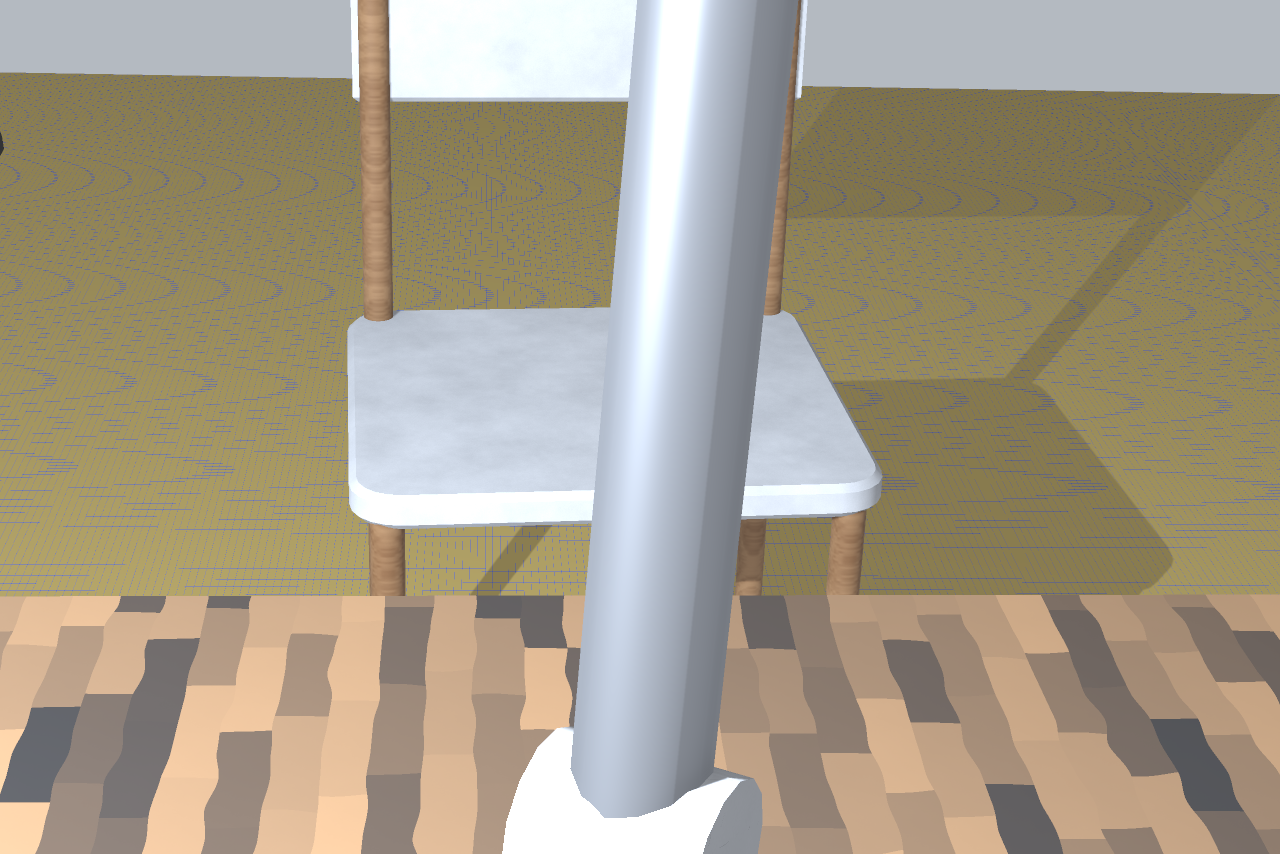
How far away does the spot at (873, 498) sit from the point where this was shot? 1.70 m
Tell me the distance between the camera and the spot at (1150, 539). 2.64 m
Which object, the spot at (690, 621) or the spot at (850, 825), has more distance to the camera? The spot at (850, 825)
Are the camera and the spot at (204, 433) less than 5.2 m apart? Yes
